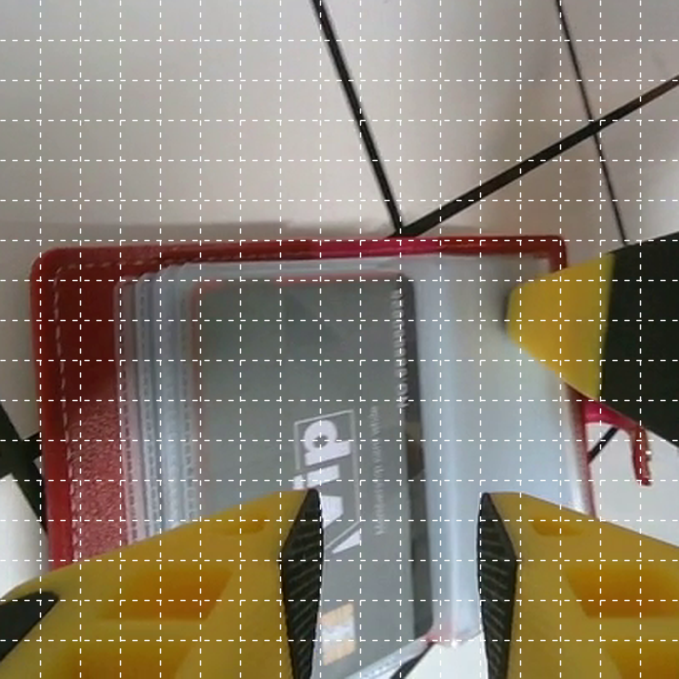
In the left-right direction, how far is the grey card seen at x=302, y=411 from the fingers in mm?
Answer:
Left: 20 millimetres.
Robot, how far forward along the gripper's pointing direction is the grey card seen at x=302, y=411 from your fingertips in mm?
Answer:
45 millimetres.
